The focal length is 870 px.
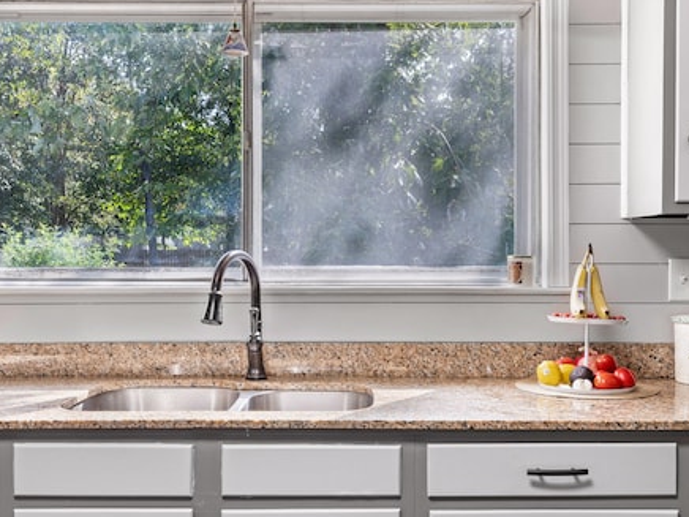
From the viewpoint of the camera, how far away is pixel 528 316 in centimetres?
242

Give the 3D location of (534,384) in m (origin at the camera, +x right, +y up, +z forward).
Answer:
(0.49, -0.32, 2.22)

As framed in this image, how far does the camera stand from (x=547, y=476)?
6.00ft

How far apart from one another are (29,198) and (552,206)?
1510 mm

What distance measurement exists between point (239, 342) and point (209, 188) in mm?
463

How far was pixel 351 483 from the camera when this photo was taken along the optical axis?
5.98 ft

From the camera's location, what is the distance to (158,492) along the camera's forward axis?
1822 mm

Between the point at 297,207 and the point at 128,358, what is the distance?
2.09 ft

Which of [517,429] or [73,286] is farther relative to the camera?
[73,286]

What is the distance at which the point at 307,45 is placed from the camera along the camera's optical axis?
253cm

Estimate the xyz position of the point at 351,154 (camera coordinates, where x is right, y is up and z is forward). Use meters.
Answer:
(0.02, 0.30, 2.52)

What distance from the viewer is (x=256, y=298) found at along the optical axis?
7.59ft

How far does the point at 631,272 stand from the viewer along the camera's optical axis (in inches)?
95.7

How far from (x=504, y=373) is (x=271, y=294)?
0.68m

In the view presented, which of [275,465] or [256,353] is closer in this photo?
[275,465]

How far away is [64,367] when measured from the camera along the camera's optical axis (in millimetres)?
2387

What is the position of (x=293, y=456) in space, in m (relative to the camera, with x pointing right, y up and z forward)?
(-0.11, -0.41, 1.82)

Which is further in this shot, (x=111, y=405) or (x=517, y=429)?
(x=111, y=405)

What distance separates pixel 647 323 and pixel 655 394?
0.34m

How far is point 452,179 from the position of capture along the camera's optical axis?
253cm

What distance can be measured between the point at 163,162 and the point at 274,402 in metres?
0.78
